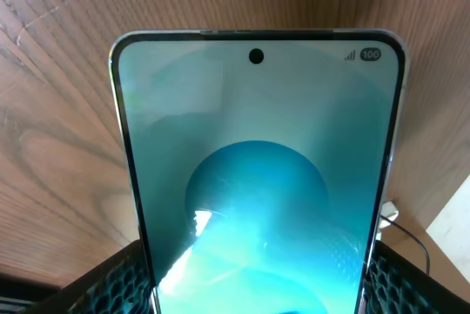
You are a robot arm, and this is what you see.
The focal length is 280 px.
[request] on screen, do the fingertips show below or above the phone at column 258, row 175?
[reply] Below.
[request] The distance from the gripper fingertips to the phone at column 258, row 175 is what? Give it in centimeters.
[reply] 3.4cm.
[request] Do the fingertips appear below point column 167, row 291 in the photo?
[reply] No.
